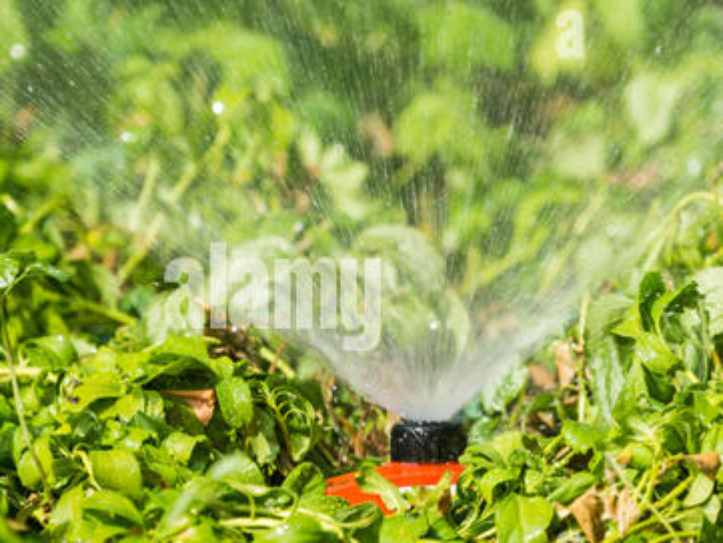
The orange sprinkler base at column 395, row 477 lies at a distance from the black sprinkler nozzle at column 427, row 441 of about 3.1 cm.
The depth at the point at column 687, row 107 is 82.5 cm.
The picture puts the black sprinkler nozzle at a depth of 66.4 cm.
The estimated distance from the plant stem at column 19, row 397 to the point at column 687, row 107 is 43.1 cm.
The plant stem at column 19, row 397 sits 57.5 cm from the camera.
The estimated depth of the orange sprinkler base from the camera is 64.2 cm.
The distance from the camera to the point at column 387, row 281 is 76.4 cm.
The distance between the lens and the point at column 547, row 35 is 86.5 cm.
